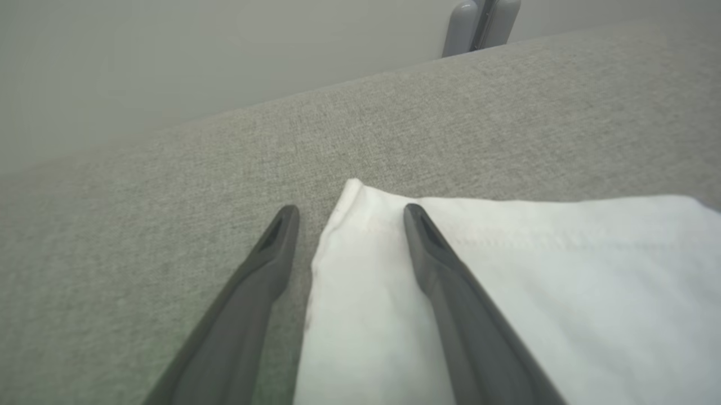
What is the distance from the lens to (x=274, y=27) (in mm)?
361

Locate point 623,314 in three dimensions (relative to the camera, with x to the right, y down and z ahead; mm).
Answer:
(73, 34, 73)

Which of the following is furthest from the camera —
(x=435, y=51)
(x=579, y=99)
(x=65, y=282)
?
(x=435, y=51)

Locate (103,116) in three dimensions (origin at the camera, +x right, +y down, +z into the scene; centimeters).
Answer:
(-40.4, -12.4, 41.6)

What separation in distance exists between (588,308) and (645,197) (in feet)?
0.158

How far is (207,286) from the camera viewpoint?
3.59 inches

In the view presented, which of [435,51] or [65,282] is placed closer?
[65,282]

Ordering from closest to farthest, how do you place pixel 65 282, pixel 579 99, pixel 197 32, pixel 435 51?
pixel 65 282, pixel 579 99, pixel 197 32, pixel 435 51

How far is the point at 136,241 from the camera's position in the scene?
4.11 inches

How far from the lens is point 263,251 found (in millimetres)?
80

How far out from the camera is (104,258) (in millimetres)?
102

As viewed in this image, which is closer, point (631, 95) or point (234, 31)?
point (631, 95)

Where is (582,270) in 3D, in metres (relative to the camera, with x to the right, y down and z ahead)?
(0.067, 0.023, 0.081)

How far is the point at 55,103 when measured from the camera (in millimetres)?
381

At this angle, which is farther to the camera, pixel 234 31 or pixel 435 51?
pixel 435 51

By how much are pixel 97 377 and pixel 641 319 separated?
0.161m

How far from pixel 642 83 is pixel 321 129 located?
152mm

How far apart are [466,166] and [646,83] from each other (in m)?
0.102

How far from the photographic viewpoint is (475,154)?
0.110 meters

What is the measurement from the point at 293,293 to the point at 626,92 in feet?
0.541

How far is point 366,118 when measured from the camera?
128mm

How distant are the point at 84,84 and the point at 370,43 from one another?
41.3 cm

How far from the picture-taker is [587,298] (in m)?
0.076
